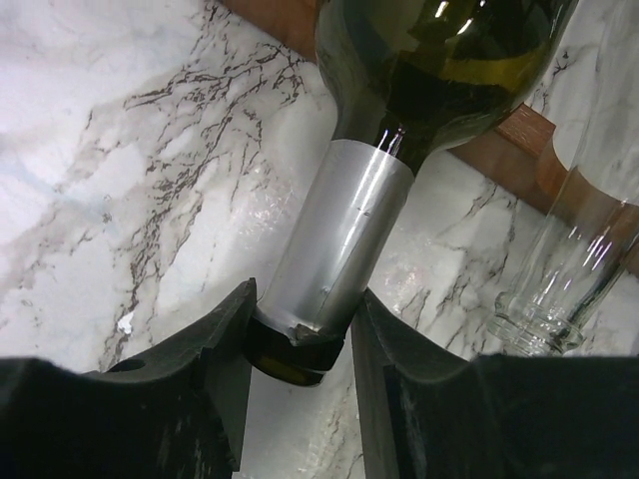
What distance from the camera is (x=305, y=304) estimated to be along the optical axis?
116mm

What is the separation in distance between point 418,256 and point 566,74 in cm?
12.1

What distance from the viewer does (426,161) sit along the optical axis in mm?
182

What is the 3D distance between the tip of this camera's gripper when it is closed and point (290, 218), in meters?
0.039

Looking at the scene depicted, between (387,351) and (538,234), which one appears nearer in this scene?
(387,351)

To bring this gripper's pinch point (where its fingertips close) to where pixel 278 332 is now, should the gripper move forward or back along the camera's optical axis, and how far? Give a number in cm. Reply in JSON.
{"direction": "back", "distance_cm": 3.3}

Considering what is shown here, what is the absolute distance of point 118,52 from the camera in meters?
0.168

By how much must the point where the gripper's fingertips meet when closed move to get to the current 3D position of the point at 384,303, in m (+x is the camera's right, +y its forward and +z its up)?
(0.034, 0.026, -0.008)

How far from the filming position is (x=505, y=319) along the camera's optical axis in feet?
0.505

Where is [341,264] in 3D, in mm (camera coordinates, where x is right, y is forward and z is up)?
(6, 116, -7)

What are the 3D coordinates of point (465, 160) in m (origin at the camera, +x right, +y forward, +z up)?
(0.065, 0.178, 0.038)

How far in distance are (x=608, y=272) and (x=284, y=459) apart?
150 millimetres

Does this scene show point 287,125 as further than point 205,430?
Yes

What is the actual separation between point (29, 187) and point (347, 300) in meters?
0.141

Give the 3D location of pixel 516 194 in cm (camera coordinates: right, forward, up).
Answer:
(9.0, 18.1, 2.2)

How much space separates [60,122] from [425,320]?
0.180 metres

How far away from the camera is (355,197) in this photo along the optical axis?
0.113m

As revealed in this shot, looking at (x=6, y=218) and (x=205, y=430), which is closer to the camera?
(x=205, y=430)

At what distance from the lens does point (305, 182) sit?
17.4cm

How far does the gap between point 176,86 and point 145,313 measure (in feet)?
0.325

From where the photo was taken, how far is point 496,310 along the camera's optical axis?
0.516ft

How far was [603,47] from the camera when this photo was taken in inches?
7.63

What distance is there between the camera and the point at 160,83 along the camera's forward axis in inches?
6.67

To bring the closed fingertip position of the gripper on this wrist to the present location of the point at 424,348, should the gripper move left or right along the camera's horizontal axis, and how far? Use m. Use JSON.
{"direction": "right", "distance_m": 0.028}

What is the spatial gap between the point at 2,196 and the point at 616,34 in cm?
29.1

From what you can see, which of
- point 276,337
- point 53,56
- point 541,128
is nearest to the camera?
point 276,337

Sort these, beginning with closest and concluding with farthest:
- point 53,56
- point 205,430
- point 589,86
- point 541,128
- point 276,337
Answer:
point 205,430 → point 276,337 → point 541,128 → point 53,56 → point 589,86
